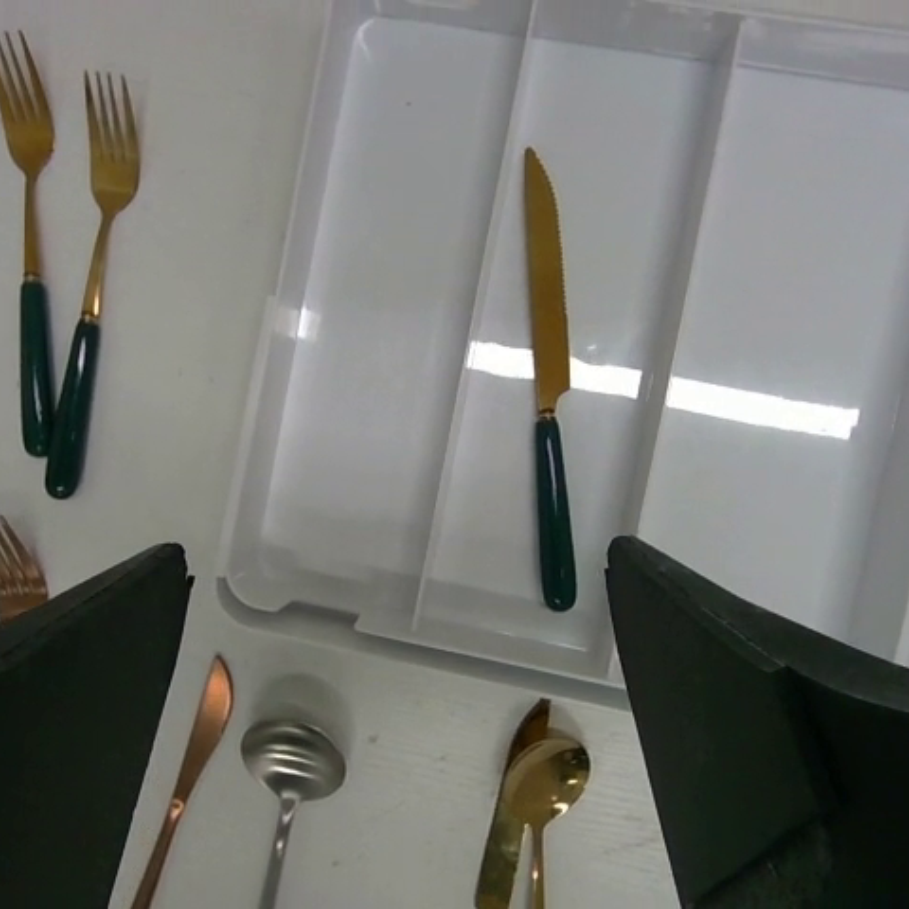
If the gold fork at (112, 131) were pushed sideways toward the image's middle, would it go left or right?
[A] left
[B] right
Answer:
B
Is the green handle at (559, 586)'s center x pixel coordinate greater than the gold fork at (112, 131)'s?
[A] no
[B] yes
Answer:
B
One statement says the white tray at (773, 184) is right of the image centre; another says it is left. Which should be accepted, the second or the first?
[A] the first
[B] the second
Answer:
A
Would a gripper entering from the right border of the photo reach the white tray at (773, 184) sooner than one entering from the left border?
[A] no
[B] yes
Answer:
B
